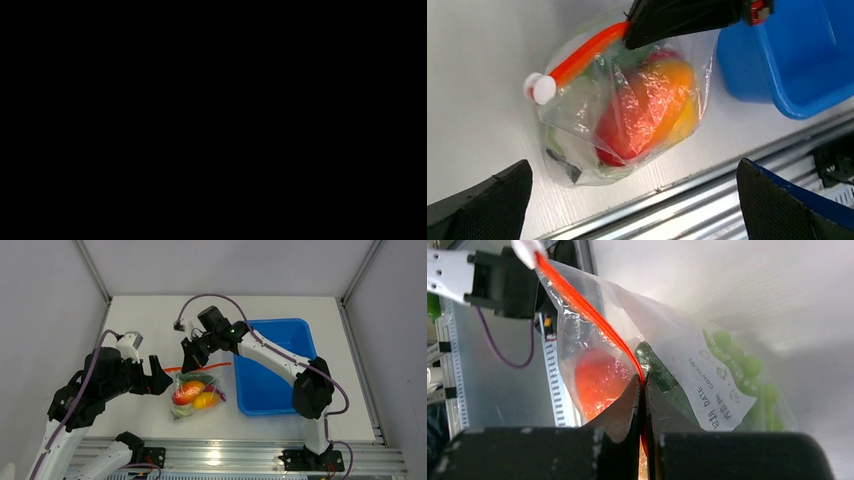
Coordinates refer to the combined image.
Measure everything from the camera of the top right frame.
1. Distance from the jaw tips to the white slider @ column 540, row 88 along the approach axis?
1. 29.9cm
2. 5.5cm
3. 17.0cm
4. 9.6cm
2
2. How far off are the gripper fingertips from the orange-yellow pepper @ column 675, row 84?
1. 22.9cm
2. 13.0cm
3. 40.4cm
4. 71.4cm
2
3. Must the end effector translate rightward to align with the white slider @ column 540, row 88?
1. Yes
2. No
2
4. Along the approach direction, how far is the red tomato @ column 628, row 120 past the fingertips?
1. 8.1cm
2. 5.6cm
1
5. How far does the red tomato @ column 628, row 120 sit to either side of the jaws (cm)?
0.3cm left
